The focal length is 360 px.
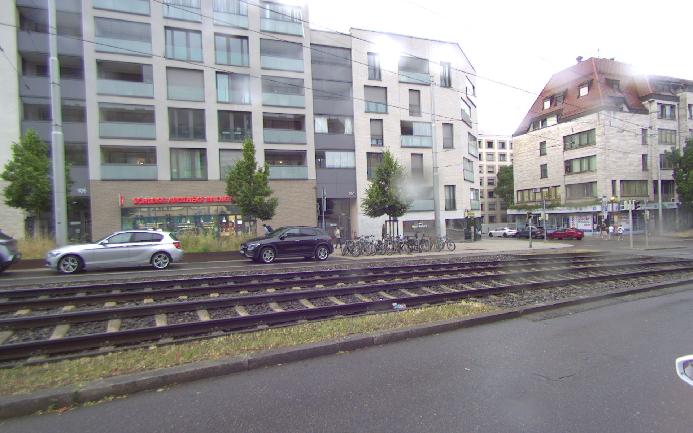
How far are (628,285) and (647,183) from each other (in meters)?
49.9

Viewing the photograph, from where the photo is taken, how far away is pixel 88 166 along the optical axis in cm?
2433

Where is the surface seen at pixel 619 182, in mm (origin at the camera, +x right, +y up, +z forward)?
(33699, 4429, 44293)

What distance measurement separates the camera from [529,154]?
52.8m

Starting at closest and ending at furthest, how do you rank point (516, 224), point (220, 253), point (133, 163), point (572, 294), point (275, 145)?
point (572, 294), point (220, 253), point (133, 163), point (275, 145), point (516, 224)

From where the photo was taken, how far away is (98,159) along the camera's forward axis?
24651 mm

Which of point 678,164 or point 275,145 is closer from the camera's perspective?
point 275,145

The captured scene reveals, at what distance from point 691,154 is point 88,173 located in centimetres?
5989

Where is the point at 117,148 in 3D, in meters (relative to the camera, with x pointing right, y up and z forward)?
(-17.36, 5.13, 26.66)

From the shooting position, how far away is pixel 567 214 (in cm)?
4758

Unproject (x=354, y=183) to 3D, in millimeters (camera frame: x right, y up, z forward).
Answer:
(456, 2967, 31103)

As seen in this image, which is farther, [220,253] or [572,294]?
[220,253]

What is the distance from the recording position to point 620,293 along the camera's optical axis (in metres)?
7.52

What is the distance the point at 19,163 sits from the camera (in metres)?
17.1

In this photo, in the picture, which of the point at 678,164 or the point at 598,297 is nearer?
the point at 598,297

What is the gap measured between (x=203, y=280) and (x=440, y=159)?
1127 inches

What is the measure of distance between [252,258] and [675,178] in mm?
50657

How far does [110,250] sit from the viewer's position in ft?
41.4

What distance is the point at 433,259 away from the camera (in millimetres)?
14806

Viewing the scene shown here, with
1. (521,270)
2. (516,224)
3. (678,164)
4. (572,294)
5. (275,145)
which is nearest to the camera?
(572,294)

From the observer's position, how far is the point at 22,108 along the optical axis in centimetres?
2390

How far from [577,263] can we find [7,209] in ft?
107

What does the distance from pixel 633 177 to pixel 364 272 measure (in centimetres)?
4921
